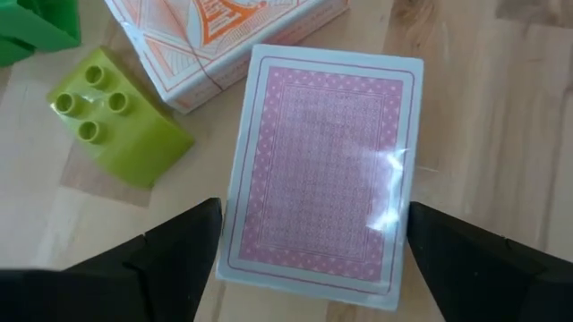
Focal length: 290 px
> Could you check if the point at (321, 203) is closer to the camera than 4.4 cm?
nope
> Depth reading at the point at (429, 74), in cm? A rough figure will do. Leave out the unit.
13
> Using depth, how far is the point at (195, 284) from the point at (321, 203), in cm? A rough figure will do. Leave out the unit.
5
> The point at (342, 246) closer than 7.5 cm to the lens?
nope
> The point at (454, 250) and the point at (553, 219): which of them is farther from the lens?
point at (553, 219)
